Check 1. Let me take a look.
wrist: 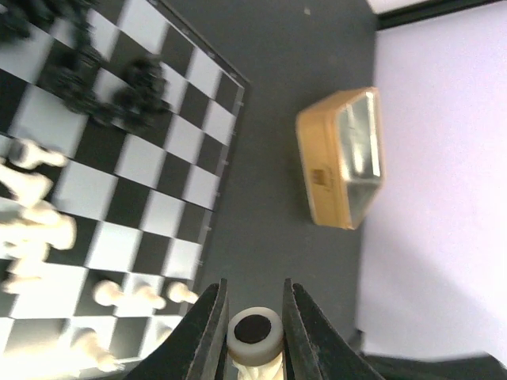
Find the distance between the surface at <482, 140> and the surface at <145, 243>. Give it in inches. About 26.0 inches
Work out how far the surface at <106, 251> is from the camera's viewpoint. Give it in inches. About 8.3 inches
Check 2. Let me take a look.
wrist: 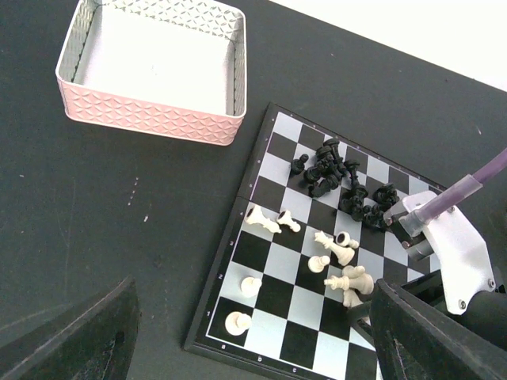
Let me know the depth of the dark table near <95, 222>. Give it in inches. About 10.5 inches
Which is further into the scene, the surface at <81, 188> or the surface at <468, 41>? The surface at <468, 41>
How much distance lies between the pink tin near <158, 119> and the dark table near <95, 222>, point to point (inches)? About 4.4 inches
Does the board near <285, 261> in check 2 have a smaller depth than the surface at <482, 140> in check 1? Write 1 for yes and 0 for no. 1
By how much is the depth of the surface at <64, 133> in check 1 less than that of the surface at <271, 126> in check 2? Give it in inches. 6.8 inches
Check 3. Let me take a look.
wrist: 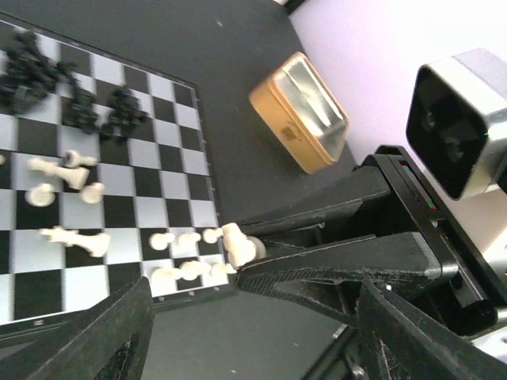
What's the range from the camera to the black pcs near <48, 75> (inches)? About 10.8 inches
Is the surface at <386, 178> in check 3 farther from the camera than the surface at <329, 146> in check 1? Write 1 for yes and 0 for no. 0
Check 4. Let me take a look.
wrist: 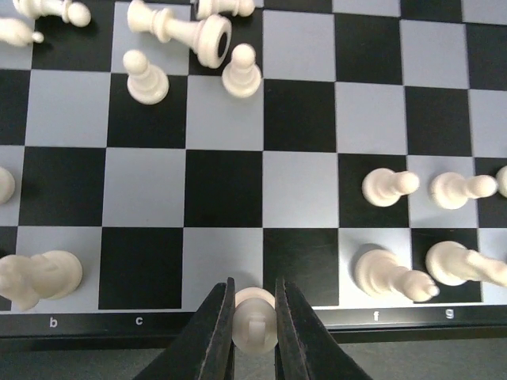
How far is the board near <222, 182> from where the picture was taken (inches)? About 4.9 inches
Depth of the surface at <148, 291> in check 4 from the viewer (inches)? About 4.7 inches
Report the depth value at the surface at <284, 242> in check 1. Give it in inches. About 16.6 inches
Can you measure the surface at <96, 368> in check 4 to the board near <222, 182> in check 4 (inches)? About 3.7 inches
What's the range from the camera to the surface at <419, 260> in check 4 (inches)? About 5.1 inches
